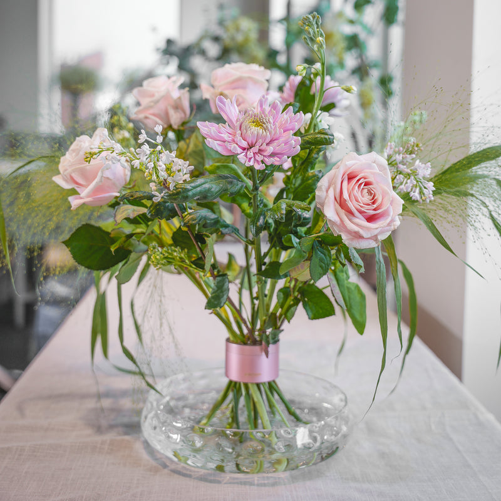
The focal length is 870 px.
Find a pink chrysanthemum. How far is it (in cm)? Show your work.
Pixel: (254, 132)
Opposite edges: (198, 126), (299, 138)
Apparent size = √((299 - 198)² + (138 - 126)²) = 102 px
Real size ≈ 8.8 cm
Depth = focal length · real size / apparent size = 870 · 8.8 / 102 = 75.1 cm
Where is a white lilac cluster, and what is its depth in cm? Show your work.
Pixel: (160, 163)
Opposite edges: (139, 134), (175, 185)
Apparent size = √((175 - 139)² + (185 - 134)²) = 62 px
Real size ≈ 5.5 cm
Depth = focal length · real size / apparent size = 870 · 5.5 / 62 = 77.2 cm
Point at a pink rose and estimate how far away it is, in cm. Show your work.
Pixel: (360, 200)
Opposite edges: (349, 153), (370, 247)
Apparent size = √((370 - 349)² + (247 - 153)²) = 96 px
Real size ≈ 8.3 cm
Depth = focal length · real size / apparent size = 870 · 8.3 / 96 = 75.2 cm
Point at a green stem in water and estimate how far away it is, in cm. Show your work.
Pixel: (258, 254)
Opposite edges: (254, 169), (262, 328)
Apparent size = √((262 - 254)² + (328 - 169)²) = 159 px
Real size ≈ 16.0 cm
Depth = focal length · real size / apparent size = 870 · 16.0 / 159 = 87.5 cm
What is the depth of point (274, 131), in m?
0.748
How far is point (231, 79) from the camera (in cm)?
88.7
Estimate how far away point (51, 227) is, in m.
0.956
